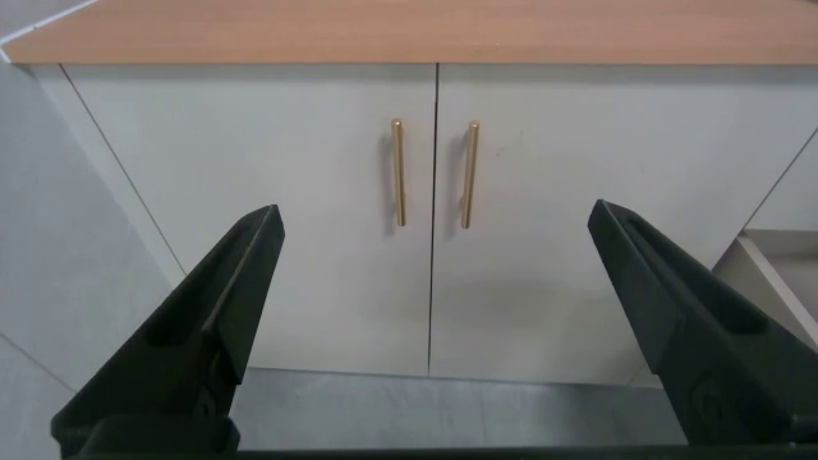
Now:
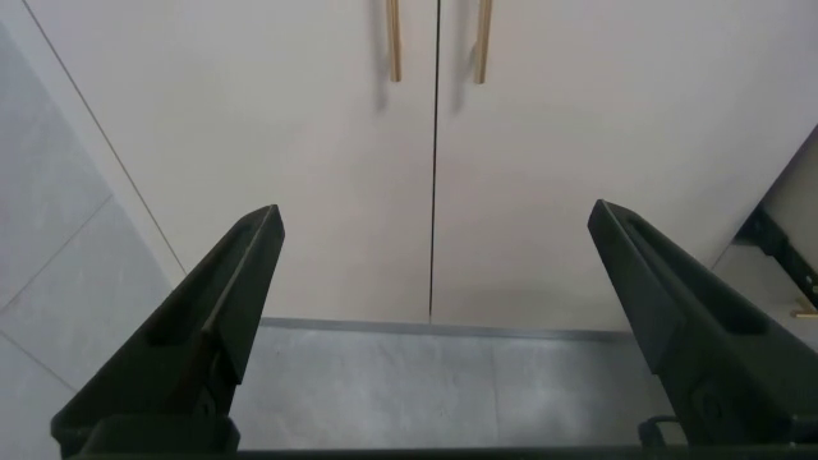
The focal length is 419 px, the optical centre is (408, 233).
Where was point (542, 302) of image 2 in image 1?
[522, 362]
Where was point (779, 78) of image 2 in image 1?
[697, 222]
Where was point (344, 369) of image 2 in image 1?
[354, 410]
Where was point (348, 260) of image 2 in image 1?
[360, 331]
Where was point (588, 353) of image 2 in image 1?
[565, 396]
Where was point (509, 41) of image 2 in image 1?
[489, 196]
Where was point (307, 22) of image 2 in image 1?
[332, 180]
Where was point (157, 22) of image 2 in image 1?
[215, 176]
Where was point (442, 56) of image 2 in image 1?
[437, 204]
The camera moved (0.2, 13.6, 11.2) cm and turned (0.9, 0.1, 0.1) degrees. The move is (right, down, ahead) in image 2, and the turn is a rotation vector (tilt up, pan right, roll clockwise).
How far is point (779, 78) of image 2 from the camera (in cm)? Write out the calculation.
Same point in image 1: (697, 222)
Lens distortion: small
With the camera's turn undone = (697, 222) rotated by (-0.9, -0.1, -0.1) degrees = (696, 228)
Shift in y = 228 - 78 = 150 px
Pixels from centre = 228 - 233 = -5 px
Depth = (focal length * move down - pixels from centre * move ahead) / shift = (419 * 13.6 - (-5) * 11.2) / 150 = (5698.4 - (-56)) / 150 = 5754.4 / 150 = 38.4 cm
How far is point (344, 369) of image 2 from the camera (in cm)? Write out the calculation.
Same point in image 1: (354, 410)
Lens distortion: small
With the camera's turn undone = (354, 410) rotated by (-0.9, -0.1, -0.1) degrees = (353, 418)
Shift in y = 418 - 369 = 49 px
Pixels from centre = 418 - 233 = 185 px
Depth = (focal length * move down - pixels from centre * move ahead) / shift = (419 * 13.6 - 185 * 11.2) / 49 = (5698.4 - 2072) / 49 = 3626.4 / 49 = 74.0 cm
